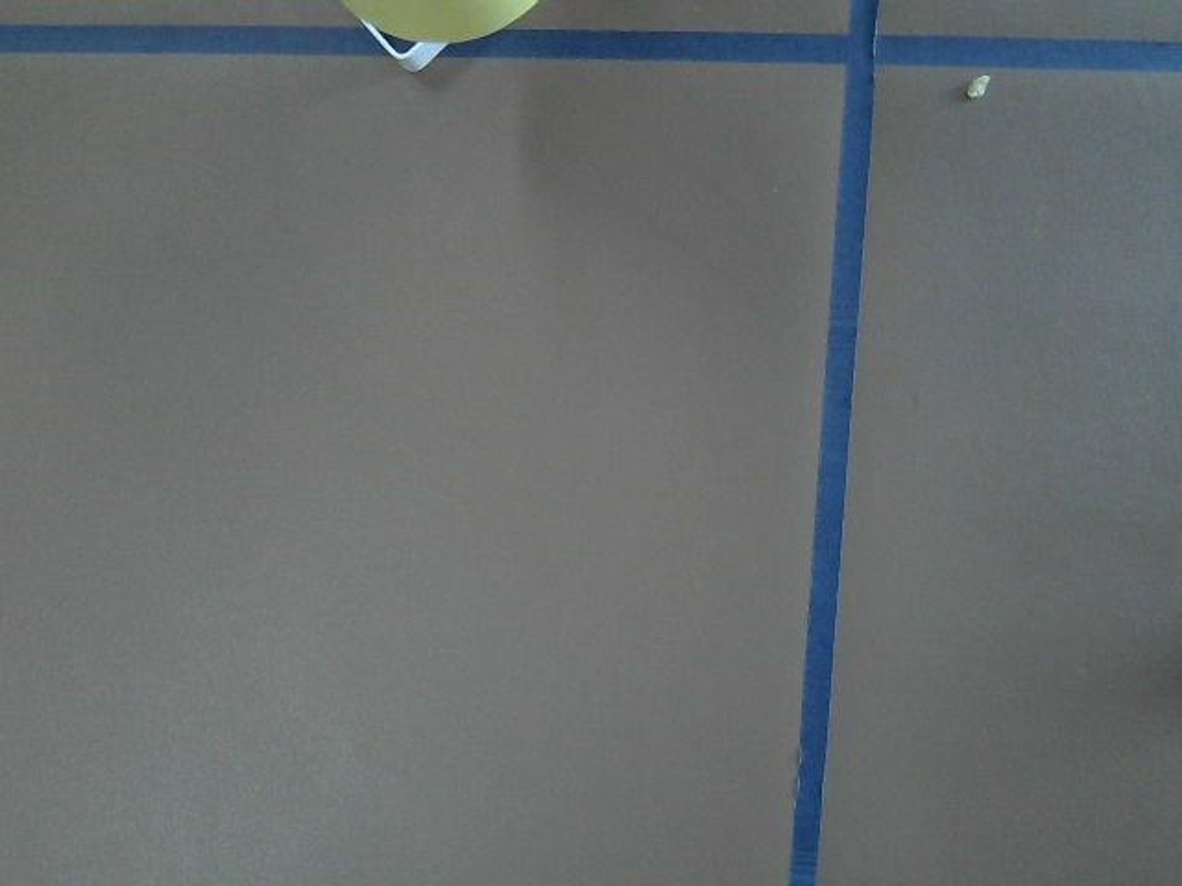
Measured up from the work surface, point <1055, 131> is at zero millimetres.
